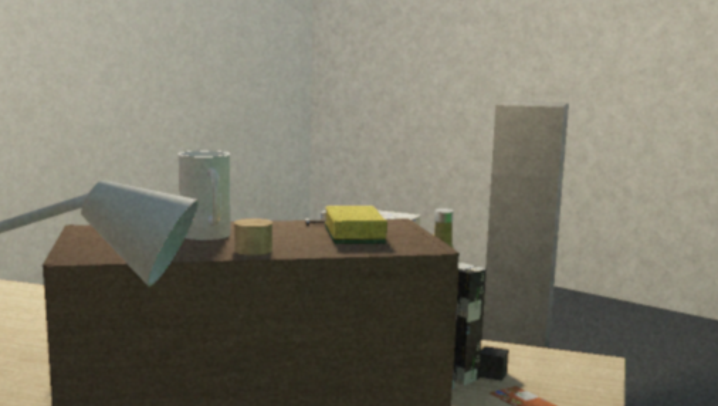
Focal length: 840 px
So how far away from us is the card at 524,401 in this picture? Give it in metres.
Approximately 1.179 m.
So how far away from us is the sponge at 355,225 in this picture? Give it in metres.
Approximately 1.059 m.
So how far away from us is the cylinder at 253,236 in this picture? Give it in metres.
Approximately 0.988 m.
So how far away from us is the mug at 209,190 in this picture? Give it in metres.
Approximately 1.059 m.
